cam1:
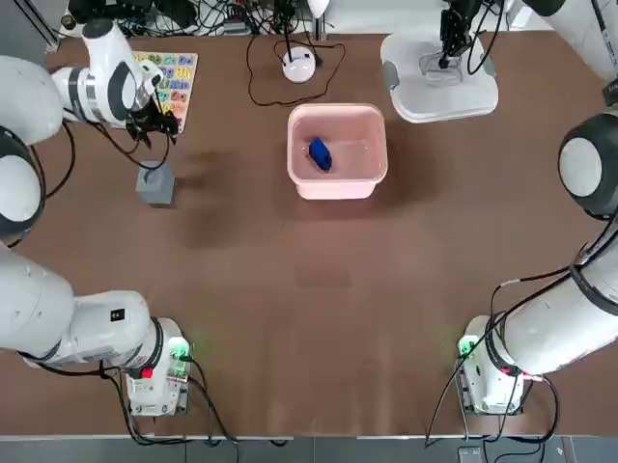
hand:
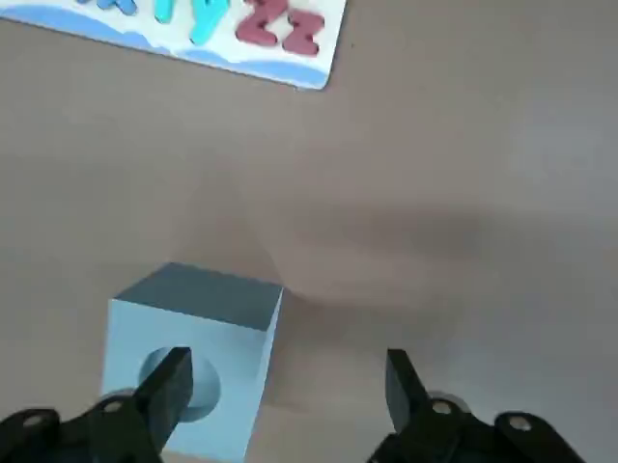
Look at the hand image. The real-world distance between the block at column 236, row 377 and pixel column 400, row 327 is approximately 0.131 metres.
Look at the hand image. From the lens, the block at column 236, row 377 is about 0.215 metres away.
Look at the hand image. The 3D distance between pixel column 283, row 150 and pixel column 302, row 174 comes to 0.022 metres.
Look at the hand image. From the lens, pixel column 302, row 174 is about 0.266 metres away.
